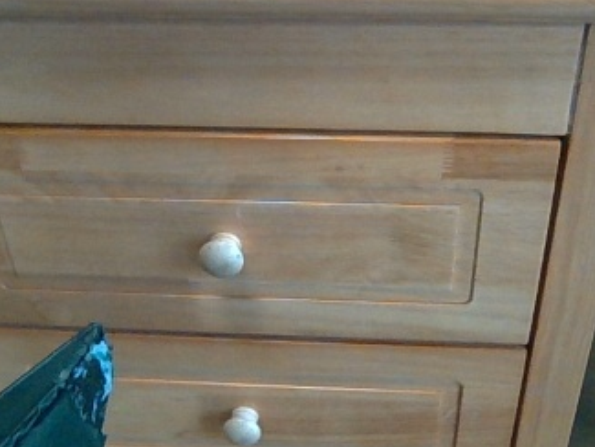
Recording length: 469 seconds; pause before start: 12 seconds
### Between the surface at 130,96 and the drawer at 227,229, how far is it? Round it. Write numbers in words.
Ten centimetres

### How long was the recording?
469 seconds

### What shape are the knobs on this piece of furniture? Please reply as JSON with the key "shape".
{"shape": "round"}

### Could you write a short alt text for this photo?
A close view of a light brown wooden chest with pale knobs, with a dark, worn-tipped gripper finger at the lower left.

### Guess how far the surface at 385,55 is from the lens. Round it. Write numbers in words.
Thirty-five centimetres

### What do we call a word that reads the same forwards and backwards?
It is called a palindrome.

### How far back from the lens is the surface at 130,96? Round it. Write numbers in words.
Thirty-eight centimetres

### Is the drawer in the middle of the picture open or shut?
The drawer in the middle is shut.

